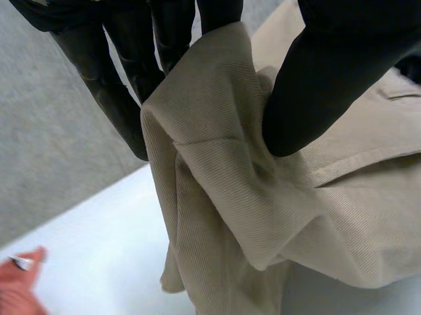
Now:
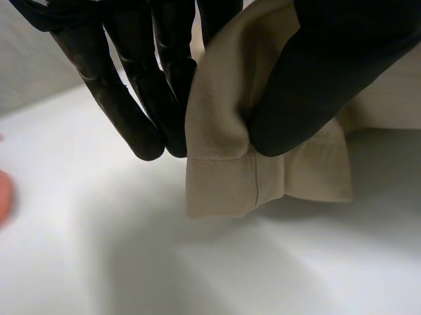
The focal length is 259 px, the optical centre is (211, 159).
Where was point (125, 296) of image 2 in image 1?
out of view
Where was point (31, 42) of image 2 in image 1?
[72, 154]
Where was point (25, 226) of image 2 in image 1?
out of view
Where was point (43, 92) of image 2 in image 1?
[81, 194]
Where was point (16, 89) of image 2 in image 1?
[58, 196]
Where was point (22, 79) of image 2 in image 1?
[63, 187]
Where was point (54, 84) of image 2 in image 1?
[91, 186]
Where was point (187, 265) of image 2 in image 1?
out of view
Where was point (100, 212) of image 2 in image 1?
out of view
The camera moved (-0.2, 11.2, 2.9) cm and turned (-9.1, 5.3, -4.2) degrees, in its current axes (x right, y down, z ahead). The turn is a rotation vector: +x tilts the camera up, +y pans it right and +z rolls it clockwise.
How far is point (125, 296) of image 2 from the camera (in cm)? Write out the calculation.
In image 1: out of view, so can't triangulate
Depth by eye ≈ 14.5 cm
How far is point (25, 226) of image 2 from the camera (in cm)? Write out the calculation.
In image 1: out of view, so can't triangulate
Depth by eye ≈ 20.8 cm
